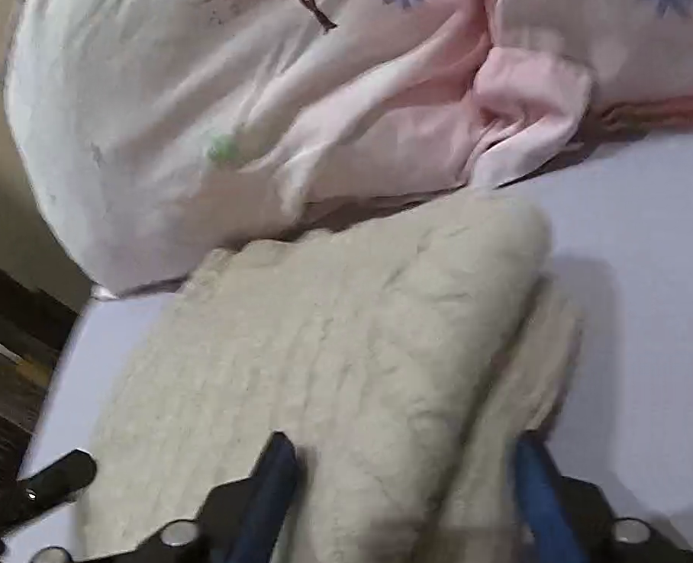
depth at the spot at (x=418, y=429)	9.9 cm
the spot at (x=156, y=159) depth from viewpoint	25.9 cm
estimated depth of the spot at (x=49, y=82)	25.9 cm
viewer distance to the spot at (x=176, y=40)	20.4 cm
the spot at (x=646, y=130) depth from viewpoint	16.0 cm
distance from camera to the spot at (x=527, y=409)	11.0 cm
the spot at (x=98, y=123) z-depth	25.5 cm
the spot at (x=418, y=429) → the spot at (x=49, y=82) length	33.0 cm
